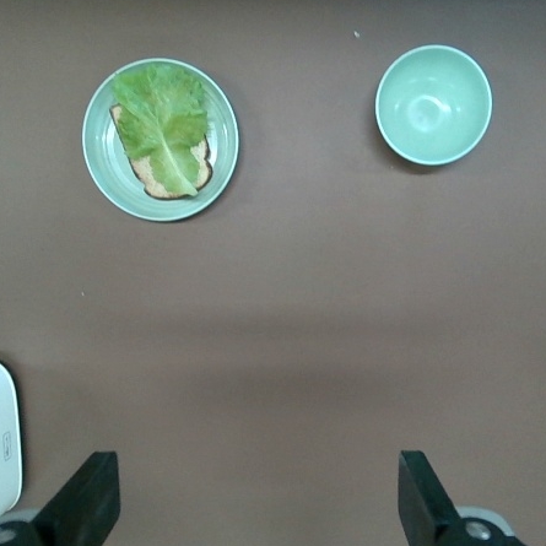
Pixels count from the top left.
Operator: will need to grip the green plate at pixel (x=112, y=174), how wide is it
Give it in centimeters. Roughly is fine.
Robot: 20 centimeters
